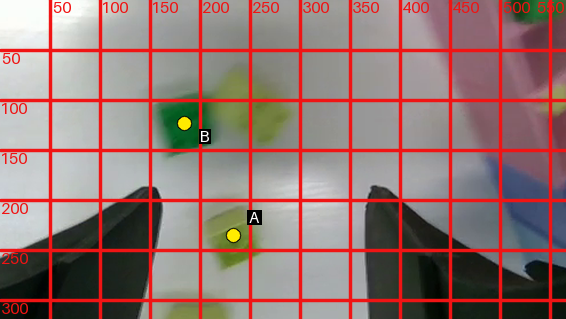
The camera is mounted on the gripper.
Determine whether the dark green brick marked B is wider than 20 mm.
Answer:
yep
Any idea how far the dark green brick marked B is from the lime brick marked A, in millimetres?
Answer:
87
